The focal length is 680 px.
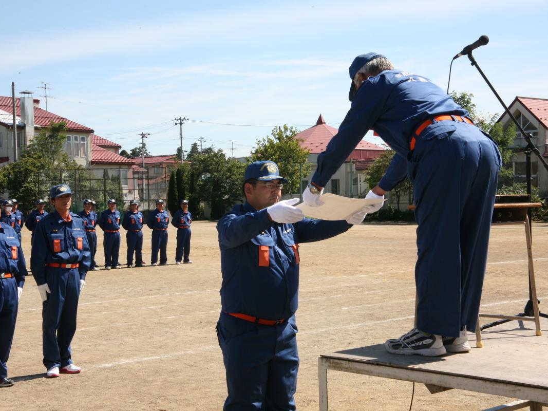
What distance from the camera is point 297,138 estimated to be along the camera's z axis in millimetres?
63421

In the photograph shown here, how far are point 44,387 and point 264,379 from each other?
4247 mm

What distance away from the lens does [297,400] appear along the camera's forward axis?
254 inches

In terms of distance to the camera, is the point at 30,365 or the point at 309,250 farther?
the point at 309,250

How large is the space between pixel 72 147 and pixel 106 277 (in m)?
47.0

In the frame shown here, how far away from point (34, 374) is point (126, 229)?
14.5m

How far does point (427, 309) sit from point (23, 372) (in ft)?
20.2

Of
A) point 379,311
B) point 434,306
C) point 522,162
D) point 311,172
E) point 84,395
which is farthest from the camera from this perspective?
point 311,172

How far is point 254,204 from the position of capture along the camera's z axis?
15.0 feet

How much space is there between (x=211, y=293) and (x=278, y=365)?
10.5 meters

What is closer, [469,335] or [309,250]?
[469,335]

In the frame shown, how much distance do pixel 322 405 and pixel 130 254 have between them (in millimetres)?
18597

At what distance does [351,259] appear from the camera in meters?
20.9

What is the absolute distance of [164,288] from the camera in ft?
51.9

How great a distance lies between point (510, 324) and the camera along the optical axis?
18.1ft

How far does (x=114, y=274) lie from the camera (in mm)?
19885

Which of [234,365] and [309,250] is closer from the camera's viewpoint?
[234,365]

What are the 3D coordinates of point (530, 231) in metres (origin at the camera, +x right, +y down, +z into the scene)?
(1.86, 0.19, 4.87)

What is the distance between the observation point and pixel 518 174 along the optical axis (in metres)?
44.4

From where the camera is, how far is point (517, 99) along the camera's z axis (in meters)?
48.1

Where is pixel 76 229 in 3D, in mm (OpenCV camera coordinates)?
(-2497, 302, 8569)

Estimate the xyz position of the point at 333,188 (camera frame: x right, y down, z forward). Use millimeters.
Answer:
(4876, -1420, 55835)

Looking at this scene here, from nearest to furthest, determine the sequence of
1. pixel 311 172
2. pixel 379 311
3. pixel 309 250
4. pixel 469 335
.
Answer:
pixel 469 335 → pixel 379 311 → pixel 309 250 → pixel 311 172
